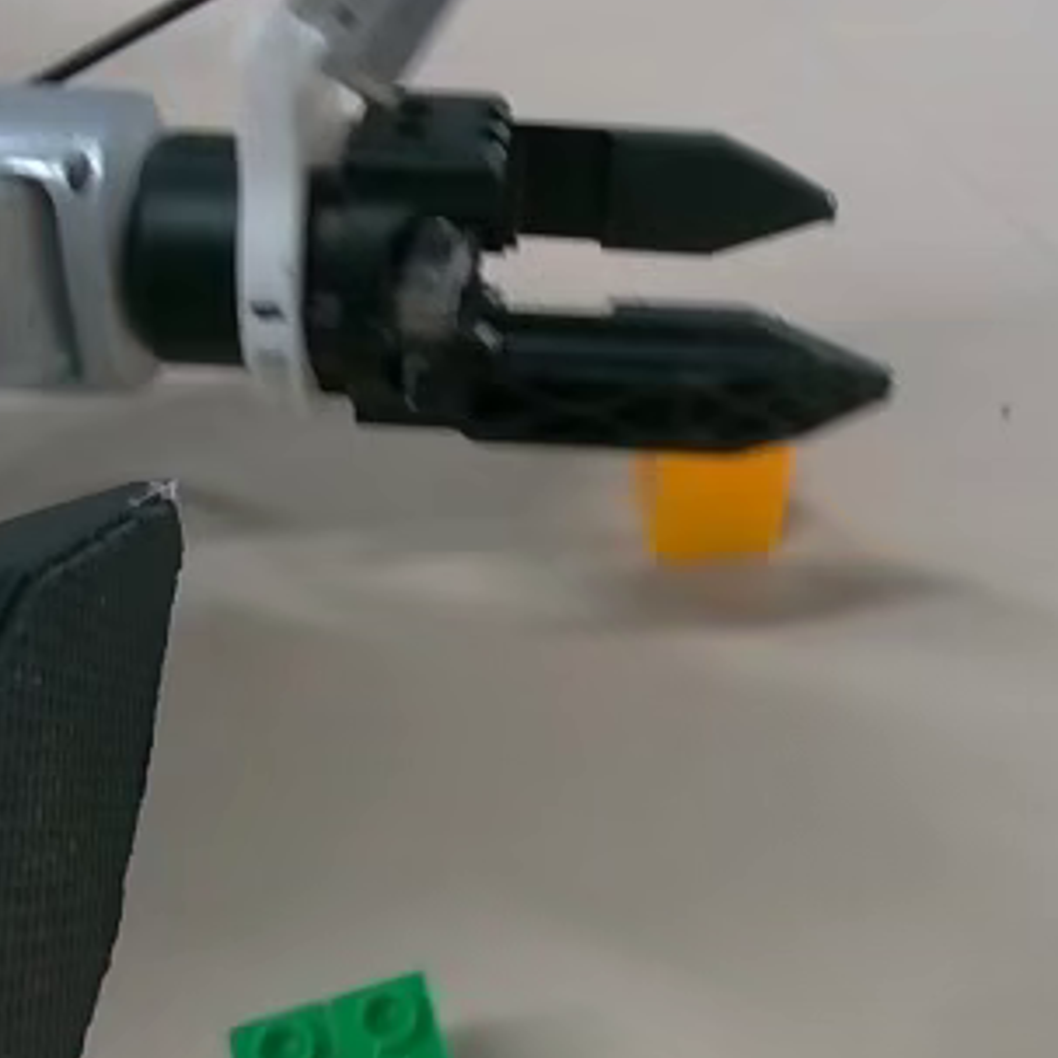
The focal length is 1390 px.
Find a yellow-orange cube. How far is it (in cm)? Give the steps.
Pixel: (710, 504)
Opposite edges: (644, 510), (787, 499)
Apparent span = √((787 − 644)² + (510 − 499)²) = 143 px
Actual span ≈ 3.2 cm
Depth = focal length × actual span ÷ apparent span = 1390 × 3.2 ÷ 143 = 31.1 cm
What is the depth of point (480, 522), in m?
0.326
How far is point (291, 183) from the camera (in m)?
0.252
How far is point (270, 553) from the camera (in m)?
0.317
